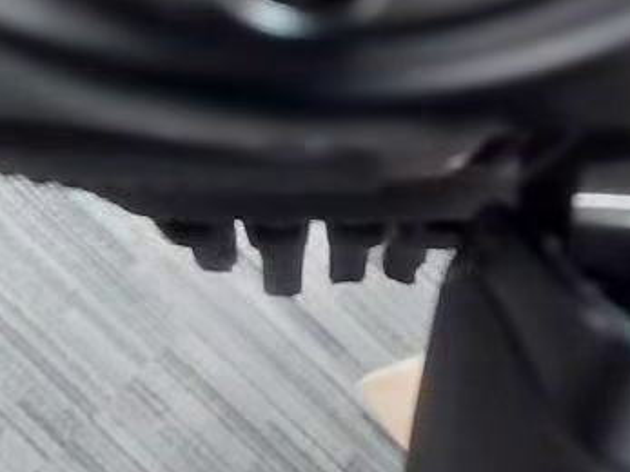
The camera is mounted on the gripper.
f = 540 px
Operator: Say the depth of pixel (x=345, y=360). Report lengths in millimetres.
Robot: 613
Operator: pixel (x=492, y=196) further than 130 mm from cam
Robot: no
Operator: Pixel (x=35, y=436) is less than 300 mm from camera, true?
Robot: no
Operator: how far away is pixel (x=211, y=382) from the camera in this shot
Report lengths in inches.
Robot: 22.7
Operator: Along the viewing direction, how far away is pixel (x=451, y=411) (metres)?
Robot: 0.058
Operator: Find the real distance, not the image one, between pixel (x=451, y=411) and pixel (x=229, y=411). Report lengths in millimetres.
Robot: 549
